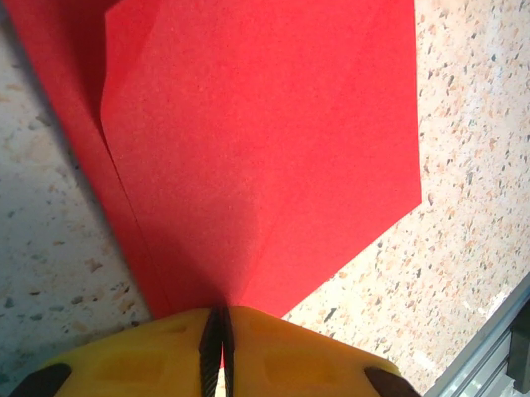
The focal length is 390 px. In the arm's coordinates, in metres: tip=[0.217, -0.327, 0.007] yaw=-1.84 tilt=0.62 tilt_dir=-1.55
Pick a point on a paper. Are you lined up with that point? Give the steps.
Paper: at (261, 123)
Spot straight below the gripper: (215, 324)
Gap right in the image ~ 0.010 m
Gap up in the image ~ 0.049 m
Image right, in the arm's axes = (cos(yaw), sin(yaw)) = (cos(-1.84), sin(-1.84)) = (-0.266, -0.964)
Image up, in the arm's axes = (-sin(yaw), cos(yaw)) = (0.964, -0.266)
Move = gap right * image right + gap up * image up = 0.010 * (-0.266, -0.964) + 0.049 * (0.964, -0.266) = (0.045, -0.023) m
New position = tip + move = (0.217, -0.327) + (0.045, -0.023) = (0.262, -0.350) m
Distance to move = sqrt(0.045**2 + (-0.023)**2) = 0.051 m
Lined up (within 0.02 m)? 0.051 >= 0.02, so no
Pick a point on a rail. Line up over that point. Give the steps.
Rail: at (490, 362)
Spot straight below the gripper: (215, 324)
Gap right in the image ~ 0.194 m
Gap up in the image ~ -0.109 m
Image right, in the arm's axes = (cos(yaw), sin(yaw)) = (cos(-1.84), sin(-1.84)) = (-0.266, -0.964)
Image up, in the arm's axes = (-sin(yaw), cos(yaw)) = (0.964, -0.266)
Move = gap right * image right + gap up * image up = 0.194 * (-0.266, -0.964) + (-0.109) * (0.964, -0.266) = (-0.157, -0.158) m
New position = tip + move = (0.217, -0.327) + (-0.157, -0.158) = (0.060, -0.485) m
Distance to move = sqrt((-0.157)**2 + (-0.158)**2) = 0.223 m
Lined up before the move (within 0.02 m)? 0.223 >= 0.02, so no
